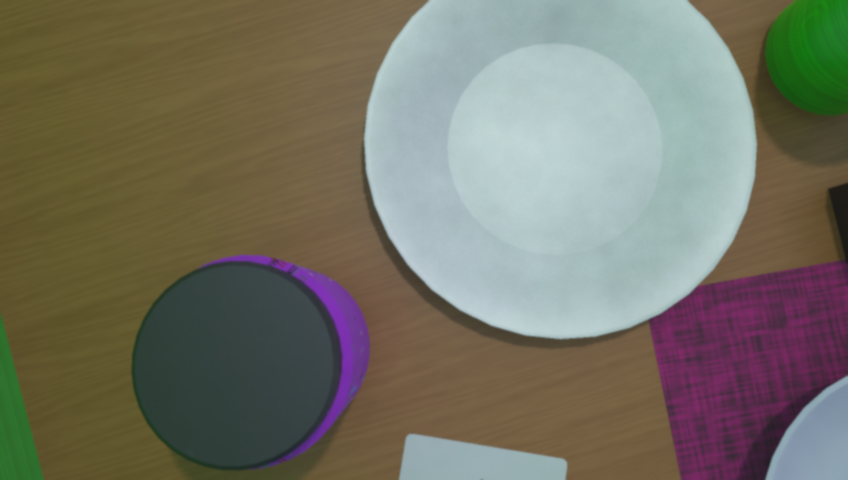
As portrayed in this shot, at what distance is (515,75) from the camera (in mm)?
405

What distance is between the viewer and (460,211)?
0.397 m

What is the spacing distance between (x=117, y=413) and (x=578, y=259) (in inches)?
10.16

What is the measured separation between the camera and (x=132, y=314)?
15.66 inches

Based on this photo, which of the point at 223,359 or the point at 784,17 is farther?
the point at 784,17

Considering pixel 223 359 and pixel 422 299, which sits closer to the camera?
pixel 223 359

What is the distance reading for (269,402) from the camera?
0.277m

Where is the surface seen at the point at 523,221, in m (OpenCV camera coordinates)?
(0.053, -0.010, 0.398)

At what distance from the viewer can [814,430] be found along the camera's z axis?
1.238 ft

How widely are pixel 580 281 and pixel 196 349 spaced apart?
0.661 feet

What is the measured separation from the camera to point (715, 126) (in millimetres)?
392

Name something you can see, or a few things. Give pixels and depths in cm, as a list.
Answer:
- plate [560, 158]: 40.1 cm

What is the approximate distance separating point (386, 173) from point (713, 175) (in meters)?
0.172

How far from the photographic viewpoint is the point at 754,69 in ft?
1.343

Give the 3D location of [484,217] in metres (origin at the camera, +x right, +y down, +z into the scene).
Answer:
(0.033, -0.012, 0.398)

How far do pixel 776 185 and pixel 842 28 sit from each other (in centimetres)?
9.6

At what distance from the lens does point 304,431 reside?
0.276m
